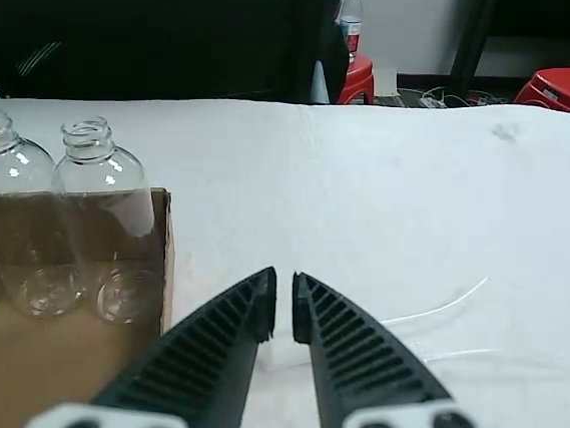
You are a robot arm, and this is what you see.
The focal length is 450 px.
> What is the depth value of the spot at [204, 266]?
290 mm
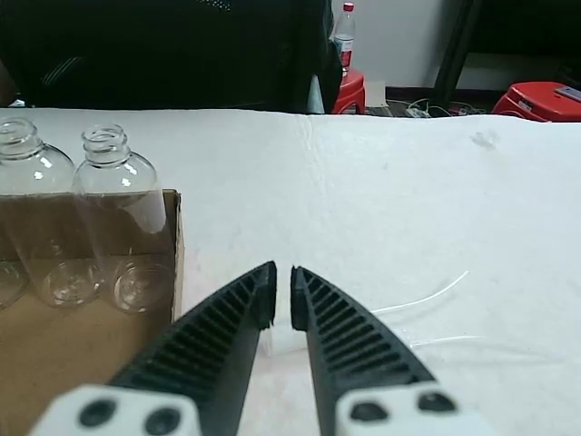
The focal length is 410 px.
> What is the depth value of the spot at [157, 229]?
229 mm
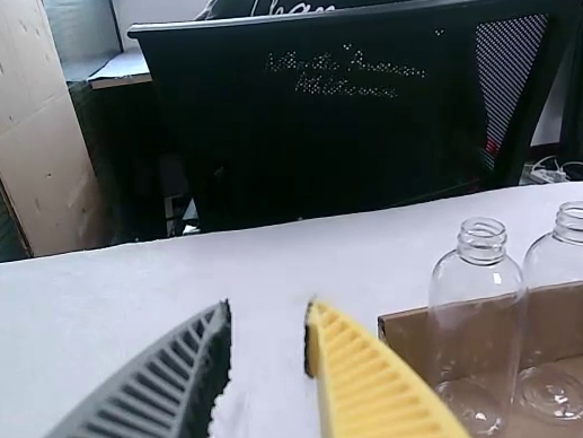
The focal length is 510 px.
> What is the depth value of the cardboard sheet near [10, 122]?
1006 mm
